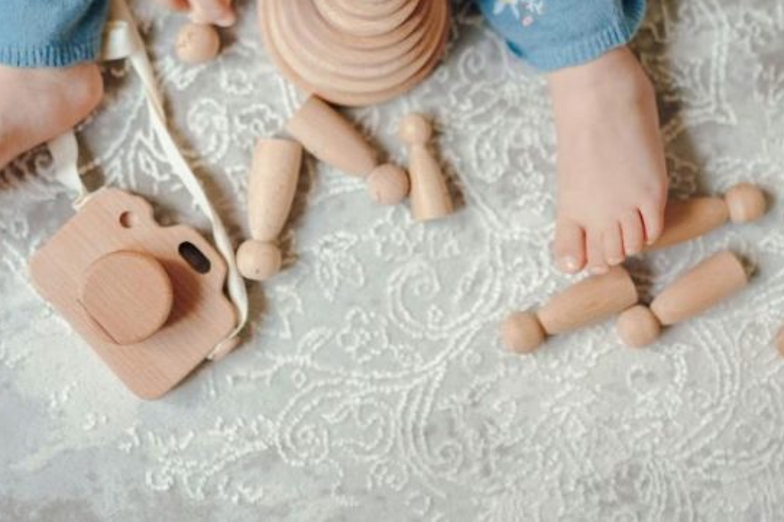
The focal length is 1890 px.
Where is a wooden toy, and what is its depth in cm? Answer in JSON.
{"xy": [136, 289], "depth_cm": 89.1}
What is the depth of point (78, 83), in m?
0.929
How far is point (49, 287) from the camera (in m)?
0.923
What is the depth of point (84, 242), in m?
0.924
